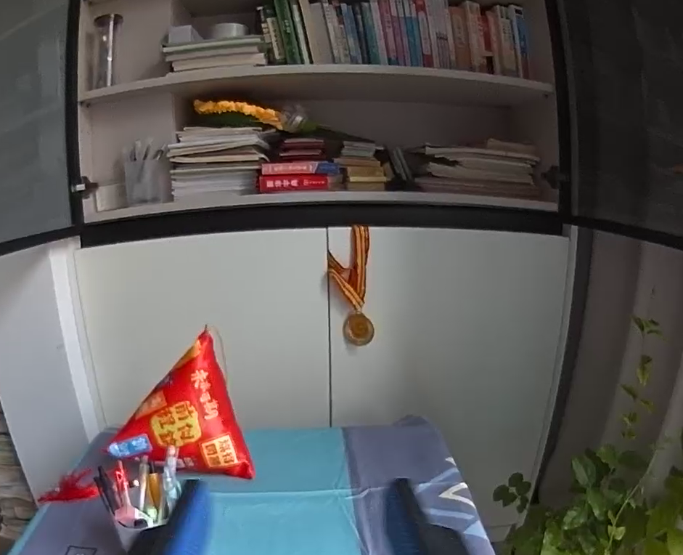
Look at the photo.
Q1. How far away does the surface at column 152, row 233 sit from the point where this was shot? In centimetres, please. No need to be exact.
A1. The surface at column 152, row 233 sits about 83 cm away.

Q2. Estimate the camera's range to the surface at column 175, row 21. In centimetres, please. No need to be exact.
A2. Maybe 85 cm.

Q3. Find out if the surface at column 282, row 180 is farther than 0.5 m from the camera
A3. yes

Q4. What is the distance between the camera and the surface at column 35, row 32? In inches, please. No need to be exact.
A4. Roughly 27 in from the viewpoint.

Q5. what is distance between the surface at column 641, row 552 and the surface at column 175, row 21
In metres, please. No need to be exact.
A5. It's about 1.36 m.

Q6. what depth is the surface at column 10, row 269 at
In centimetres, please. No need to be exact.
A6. 73 cm from the camera.

